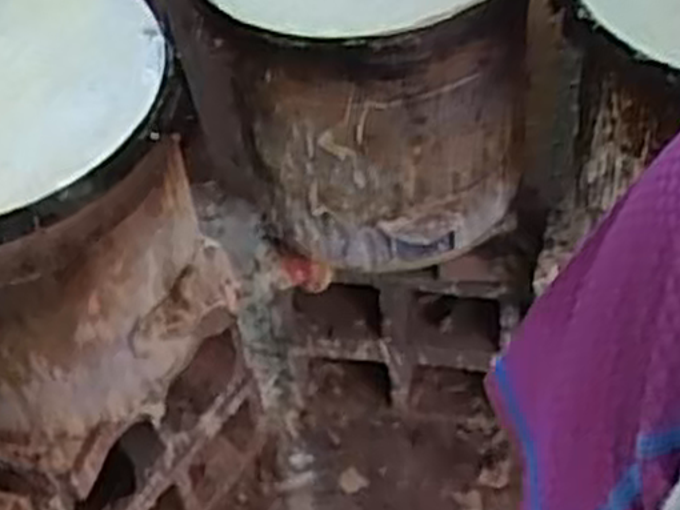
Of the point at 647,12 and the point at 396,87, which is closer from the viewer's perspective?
the point at 647,12

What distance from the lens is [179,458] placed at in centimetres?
168.0

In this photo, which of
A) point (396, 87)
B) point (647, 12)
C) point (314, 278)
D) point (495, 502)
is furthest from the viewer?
point (495, 502)

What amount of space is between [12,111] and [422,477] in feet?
3.58

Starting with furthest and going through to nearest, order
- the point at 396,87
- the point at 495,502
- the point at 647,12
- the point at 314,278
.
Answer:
1. the point at 495,502
2. the point at 314,278
3. the point at 396,87
4. the point at 647,12

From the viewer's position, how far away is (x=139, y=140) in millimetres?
1053

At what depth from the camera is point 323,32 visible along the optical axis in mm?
1127

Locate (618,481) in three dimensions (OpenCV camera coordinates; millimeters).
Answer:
(75, 61, 297)

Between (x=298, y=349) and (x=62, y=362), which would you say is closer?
(x=62, y=362)

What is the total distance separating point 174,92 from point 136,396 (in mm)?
415

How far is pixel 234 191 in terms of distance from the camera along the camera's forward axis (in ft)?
8.47

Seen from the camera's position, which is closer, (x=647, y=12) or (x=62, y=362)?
(x=647, y=12)

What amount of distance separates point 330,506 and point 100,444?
0.57 metres

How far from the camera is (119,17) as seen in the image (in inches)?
45.79

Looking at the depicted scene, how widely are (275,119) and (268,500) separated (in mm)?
783

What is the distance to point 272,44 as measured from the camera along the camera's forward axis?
115.8 cm

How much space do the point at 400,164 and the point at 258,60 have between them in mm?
212

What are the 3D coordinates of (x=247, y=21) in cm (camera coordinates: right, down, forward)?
(-10.0, -25.1, 113.9)

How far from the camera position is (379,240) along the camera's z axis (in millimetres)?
1399

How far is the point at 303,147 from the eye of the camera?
1.32 m

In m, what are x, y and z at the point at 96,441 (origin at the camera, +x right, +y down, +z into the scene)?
(-0.313, 0.239, 1.389)

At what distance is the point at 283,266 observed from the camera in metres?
1.59

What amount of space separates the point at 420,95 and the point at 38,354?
1.692 ft
